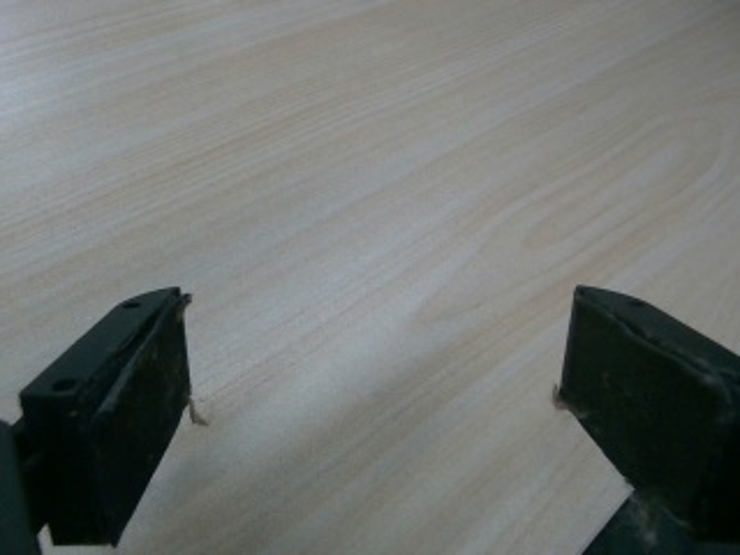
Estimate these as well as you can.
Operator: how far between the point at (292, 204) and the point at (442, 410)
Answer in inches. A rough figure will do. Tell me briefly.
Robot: As the crow flies, the point at (292, 204) to the point at (442, 410) is 3 in.
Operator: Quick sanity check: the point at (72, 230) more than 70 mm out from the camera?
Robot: Yes.
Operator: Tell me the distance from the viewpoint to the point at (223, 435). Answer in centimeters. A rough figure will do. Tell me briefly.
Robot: The estimated depth of the point at (223, 435) from the camera is 11 cm.
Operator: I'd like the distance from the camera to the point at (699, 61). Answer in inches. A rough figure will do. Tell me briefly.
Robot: Measured from the camera, the point at (699, 61) is 11 in away.
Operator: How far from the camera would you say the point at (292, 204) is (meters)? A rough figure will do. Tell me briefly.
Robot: The range from the camera to the point at (292, 204) is 0.16 m.
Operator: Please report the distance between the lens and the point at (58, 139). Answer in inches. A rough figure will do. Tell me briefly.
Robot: The camera is separated from the point at (58, 139) by 6 in.
